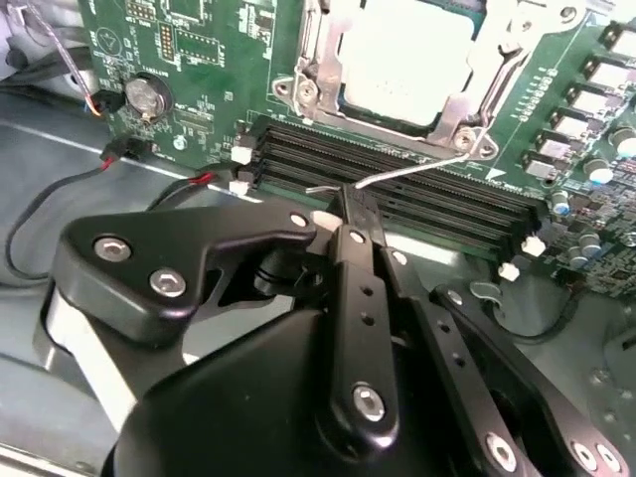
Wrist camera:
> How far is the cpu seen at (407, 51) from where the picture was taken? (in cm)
14.3
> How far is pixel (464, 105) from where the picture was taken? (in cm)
15.3
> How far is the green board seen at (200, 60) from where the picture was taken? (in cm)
17.5
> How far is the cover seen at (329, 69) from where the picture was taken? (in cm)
15.6
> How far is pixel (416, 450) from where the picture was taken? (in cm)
6.8
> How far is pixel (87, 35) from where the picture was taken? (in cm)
18.0
